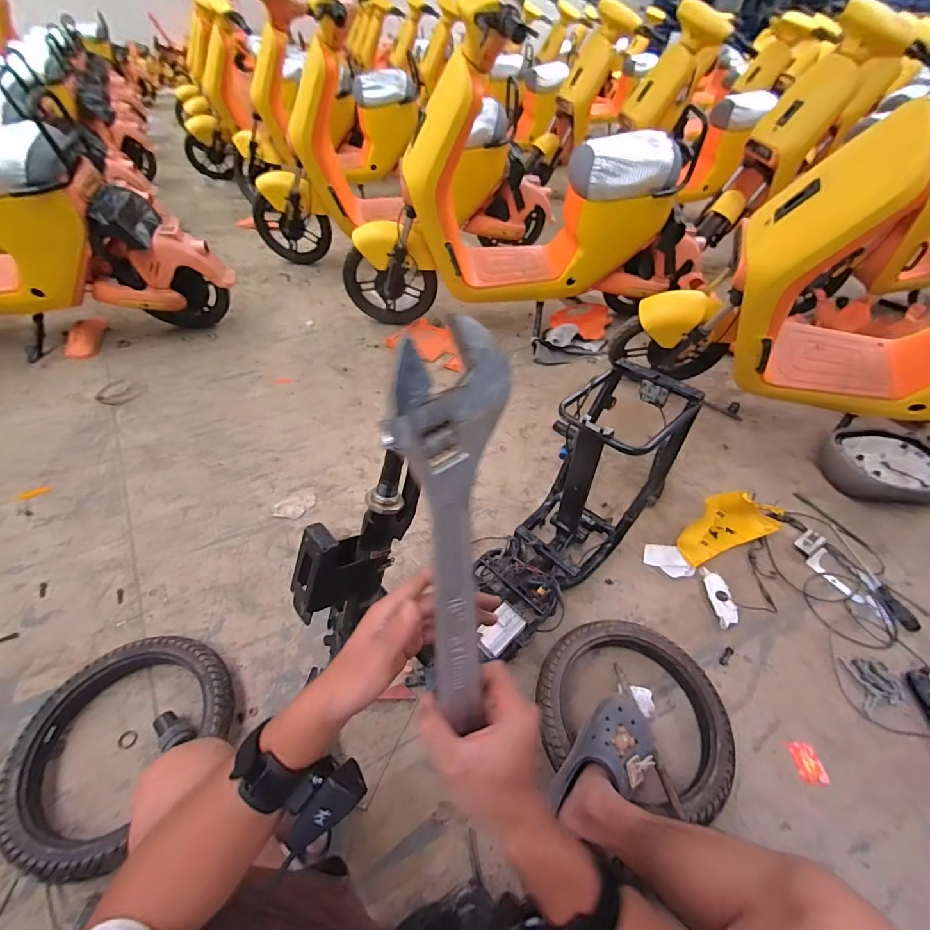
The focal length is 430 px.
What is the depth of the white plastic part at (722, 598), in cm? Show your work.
Edges: (703, 567), (732, 627)
Real size across the line of sight ≈ 16.4 cm
Size in the image = √((732 - 703)² + (627 - 567)²) = 67 px
Distance from the camera = focal length · real size / size in the image = 430 · 16.4 / 67 = 105.3 cm
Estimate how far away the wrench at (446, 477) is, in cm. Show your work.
Edges: (481, 323), (449, 725)
Real size across the line of sight ≈ 28.4 cm
Size in the image = √((481 - 449)² + (725 - 323)²) = 403 px
Distance from the camera = focal length · real size / size in the image = 430 · 28.4 / 403 = 30.3 cm
